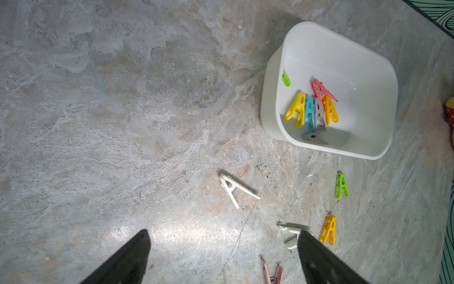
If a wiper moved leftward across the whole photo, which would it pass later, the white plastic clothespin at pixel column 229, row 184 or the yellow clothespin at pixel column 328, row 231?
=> the white plastic clothespin
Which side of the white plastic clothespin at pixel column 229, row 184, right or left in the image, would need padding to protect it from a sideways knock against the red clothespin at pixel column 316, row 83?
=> right
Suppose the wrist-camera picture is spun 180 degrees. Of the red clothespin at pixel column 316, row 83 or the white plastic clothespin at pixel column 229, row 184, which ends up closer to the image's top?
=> the white plastic clothespin
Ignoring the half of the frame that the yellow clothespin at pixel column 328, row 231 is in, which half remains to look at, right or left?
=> left
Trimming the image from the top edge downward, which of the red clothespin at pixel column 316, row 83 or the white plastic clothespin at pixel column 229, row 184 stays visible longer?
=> the white plastic clothespin
